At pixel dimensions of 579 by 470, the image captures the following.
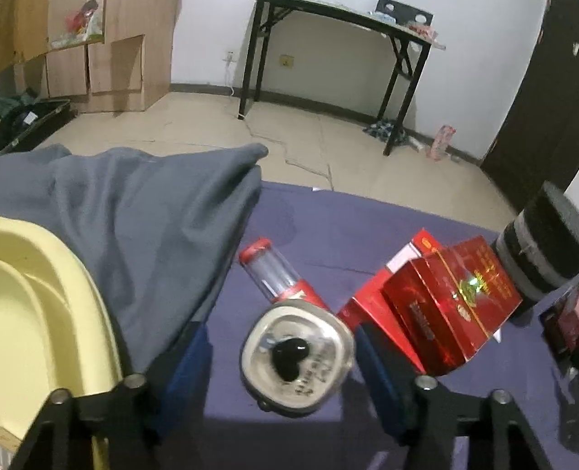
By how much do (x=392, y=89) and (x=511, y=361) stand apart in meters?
2.008

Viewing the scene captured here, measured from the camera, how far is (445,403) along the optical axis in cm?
6.0

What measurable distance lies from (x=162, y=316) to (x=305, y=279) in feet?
0.279

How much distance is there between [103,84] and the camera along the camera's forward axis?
43.31 inches

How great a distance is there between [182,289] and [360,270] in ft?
0.365

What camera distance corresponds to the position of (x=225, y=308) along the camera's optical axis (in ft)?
0.489

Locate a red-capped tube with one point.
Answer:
[277,274]

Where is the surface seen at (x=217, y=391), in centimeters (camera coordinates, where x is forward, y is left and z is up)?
(11.7, 3.5, -7.4)

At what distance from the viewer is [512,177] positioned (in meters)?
1.755

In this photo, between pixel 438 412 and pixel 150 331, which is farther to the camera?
pixel 150 331

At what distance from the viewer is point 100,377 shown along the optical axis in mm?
77

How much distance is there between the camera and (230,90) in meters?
1.700

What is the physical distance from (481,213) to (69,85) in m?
2.555

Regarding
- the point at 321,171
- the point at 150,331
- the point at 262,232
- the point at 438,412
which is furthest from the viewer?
the point at 321,171

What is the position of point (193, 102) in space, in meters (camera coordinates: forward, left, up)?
(1.595, 0.597, 0.869)

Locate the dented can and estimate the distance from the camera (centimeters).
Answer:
(296, 361), 10.6 centimeters

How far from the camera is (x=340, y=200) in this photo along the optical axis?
0.754 feet

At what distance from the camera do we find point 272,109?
1.744 metres

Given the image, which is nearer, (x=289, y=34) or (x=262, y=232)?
(x=262, y=232)
